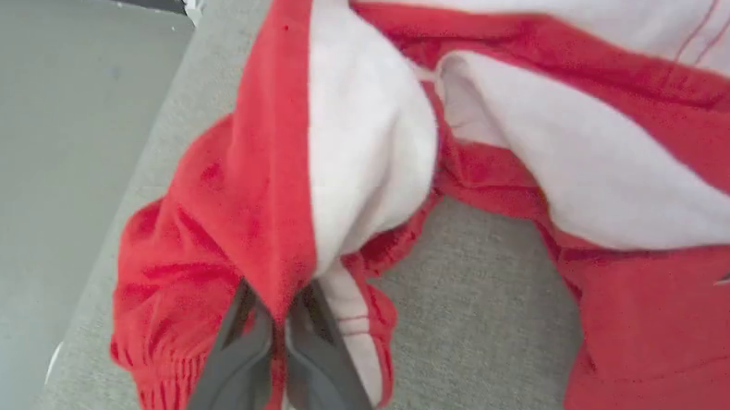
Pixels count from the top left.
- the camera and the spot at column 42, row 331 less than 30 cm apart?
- Nope.
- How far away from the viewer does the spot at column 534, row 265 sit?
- It's 16.7 cm away.
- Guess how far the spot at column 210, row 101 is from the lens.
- The camera is 20.7 cm from the spot at column 210, row 101.
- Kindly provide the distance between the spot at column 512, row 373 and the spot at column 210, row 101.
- I'd say 16.8 cm.
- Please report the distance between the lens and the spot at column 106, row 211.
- I'd say 57.7 cm.
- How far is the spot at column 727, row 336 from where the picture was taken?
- Approximately 13.7 cm.
